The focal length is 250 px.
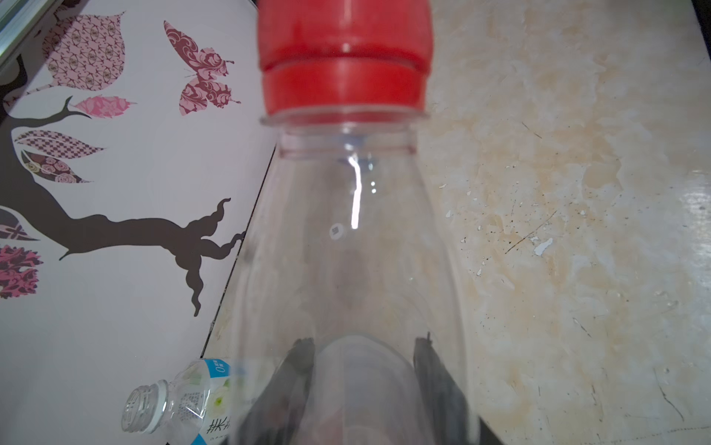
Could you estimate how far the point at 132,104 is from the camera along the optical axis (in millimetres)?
474

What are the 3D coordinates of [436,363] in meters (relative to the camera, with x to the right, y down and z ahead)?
(0.084, 0.151, 0.266)

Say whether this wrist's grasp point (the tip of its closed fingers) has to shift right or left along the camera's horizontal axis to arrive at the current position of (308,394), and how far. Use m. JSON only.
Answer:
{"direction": "left", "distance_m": 0.018}

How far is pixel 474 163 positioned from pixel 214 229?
560 millimetres

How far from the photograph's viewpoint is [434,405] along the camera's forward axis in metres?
0.069

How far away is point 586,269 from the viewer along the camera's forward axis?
0.759 ft

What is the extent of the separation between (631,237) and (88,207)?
2.433 feet

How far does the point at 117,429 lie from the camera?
0.445 m

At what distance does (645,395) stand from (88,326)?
720 millimetres

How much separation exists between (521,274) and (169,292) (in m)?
0.620

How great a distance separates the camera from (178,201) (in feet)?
1.739

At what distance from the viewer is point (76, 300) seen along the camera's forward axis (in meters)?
0.416

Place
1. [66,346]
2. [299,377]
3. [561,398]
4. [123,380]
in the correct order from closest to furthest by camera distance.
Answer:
[299,377], [561,398], [66,346], [123,380]

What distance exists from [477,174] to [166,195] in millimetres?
585

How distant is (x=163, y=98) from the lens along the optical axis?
0.514 metres

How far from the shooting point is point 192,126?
553 mm

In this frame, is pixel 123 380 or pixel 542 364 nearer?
pixel 542 364

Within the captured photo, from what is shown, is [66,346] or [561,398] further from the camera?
[66,346]

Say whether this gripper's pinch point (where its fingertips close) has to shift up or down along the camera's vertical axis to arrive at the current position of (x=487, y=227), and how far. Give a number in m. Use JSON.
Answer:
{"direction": "up", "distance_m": 0.035}

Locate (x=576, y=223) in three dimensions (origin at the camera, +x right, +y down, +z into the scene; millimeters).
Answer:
(217, 10, 248)

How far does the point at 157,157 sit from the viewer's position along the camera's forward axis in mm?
504

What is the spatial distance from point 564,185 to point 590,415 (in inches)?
7.64

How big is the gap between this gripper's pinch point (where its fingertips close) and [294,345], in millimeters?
109

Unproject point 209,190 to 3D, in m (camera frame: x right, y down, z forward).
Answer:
(-0.346, -0.049, 0.576)

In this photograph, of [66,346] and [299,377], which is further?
[66,346]

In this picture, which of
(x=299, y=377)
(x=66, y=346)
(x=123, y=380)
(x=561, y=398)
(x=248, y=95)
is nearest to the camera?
(x=299, y=377)

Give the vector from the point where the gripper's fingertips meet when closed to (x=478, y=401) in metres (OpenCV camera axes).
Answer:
(0.116, 0.120, 0.145)
